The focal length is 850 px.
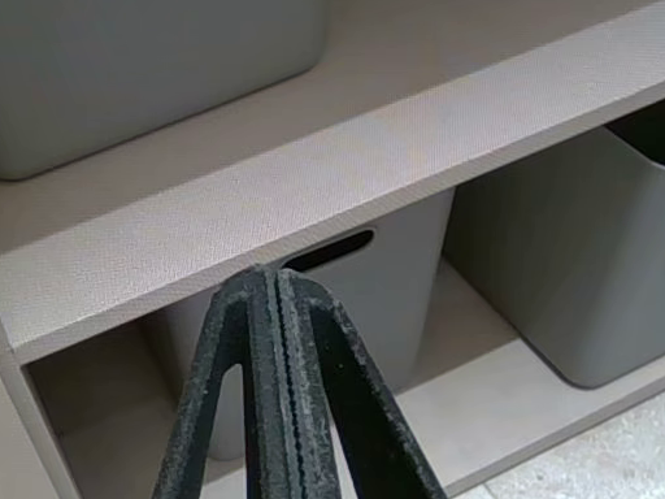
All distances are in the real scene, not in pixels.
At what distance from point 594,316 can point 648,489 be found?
7.78 inches

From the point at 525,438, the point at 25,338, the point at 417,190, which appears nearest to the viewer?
the point at 25,338

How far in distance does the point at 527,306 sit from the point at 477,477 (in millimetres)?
182

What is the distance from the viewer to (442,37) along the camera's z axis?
59.3 centimetres

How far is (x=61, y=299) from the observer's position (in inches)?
17.10

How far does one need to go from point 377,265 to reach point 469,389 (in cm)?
25.5

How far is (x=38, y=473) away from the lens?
18.02 inches

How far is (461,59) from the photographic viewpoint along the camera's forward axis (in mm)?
578

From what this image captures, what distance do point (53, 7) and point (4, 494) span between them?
26.9 centimetres

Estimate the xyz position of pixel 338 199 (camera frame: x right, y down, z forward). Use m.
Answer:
(0.001, -0.028, 0.492)

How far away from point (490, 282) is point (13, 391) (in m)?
0.62

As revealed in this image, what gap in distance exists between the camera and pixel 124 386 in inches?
34.34

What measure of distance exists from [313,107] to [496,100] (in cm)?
11.2

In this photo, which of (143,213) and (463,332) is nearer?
(143,213)

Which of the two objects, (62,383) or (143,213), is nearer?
(143,213)

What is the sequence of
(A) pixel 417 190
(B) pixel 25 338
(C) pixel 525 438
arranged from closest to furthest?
1. (B) pixel 25 338
2. (A) pixel 417 190
3. (C) pixel 525 438

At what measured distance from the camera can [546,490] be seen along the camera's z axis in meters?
0.86

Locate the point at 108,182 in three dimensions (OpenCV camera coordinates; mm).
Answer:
(-134, -40, 493)

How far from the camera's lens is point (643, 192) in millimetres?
697

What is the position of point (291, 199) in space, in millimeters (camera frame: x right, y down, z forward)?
(-25, -28, 490)

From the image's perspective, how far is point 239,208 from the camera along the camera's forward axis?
0.48 meters

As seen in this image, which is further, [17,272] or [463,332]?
[463,332]

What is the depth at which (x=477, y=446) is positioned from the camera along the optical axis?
33.62 inches
